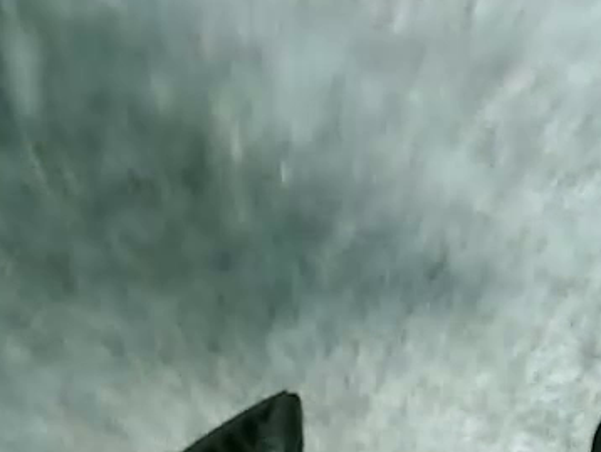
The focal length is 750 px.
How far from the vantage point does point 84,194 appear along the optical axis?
15.4 cm

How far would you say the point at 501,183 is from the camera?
0.490ft

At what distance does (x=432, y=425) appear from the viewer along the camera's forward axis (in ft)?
0.494

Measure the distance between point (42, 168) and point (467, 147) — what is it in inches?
3.29

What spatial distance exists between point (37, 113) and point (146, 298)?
0.136 ft

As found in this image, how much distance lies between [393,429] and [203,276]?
4.9 cm

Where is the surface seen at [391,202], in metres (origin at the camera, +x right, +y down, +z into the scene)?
(0.018, -0.005, 0.150)

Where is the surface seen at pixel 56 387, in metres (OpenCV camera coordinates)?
(-0.049, 0.033, 0.156)

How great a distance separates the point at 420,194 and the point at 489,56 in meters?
0.030

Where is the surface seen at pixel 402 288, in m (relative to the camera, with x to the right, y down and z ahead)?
(0.020, 0.012, 0.150)

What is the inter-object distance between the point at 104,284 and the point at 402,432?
2.63 inches

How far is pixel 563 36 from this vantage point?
14.9cm

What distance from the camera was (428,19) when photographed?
0.150 m

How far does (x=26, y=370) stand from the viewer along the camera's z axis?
0.156 meters

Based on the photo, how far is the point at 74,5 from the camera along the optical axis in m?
0.153

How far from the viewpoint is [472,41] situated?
0.149 metres

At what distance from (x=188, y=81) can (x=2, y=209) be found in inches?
1.75

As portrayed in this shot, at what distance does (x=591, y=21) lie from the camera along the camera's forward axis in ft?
0.487
